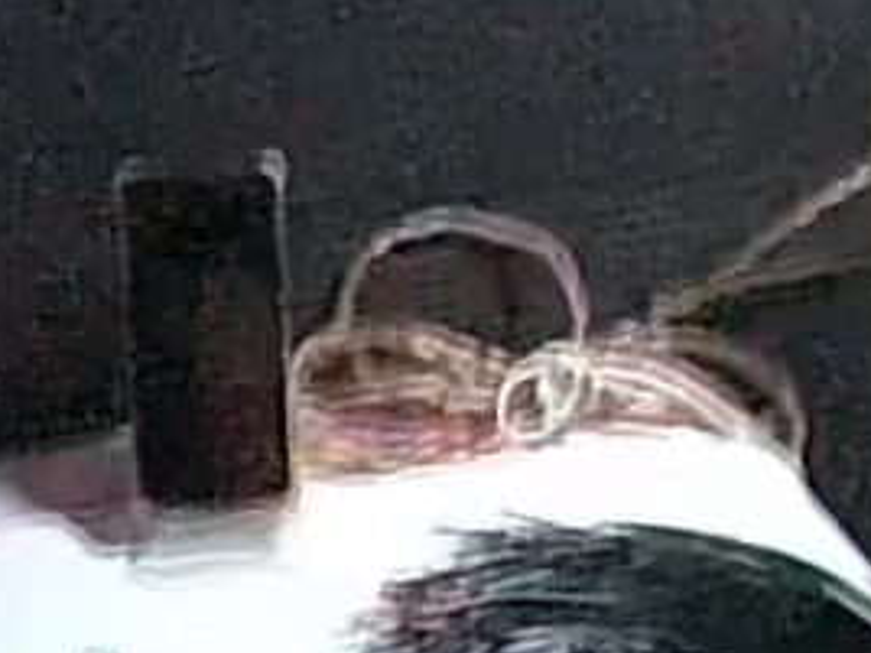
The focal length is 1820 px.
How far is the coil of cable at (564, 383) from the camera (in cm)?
91.8
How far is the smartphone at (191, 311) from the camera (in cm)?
86.9
